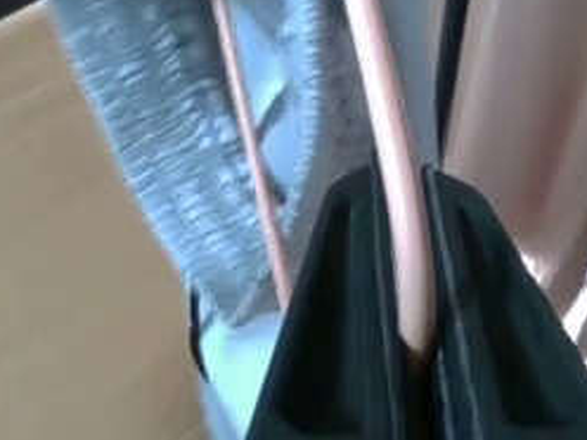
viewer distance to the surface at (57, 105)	5 feet.
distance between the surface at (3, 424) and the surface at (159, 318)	1 foot.
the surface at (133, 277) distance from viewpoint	4 feet.
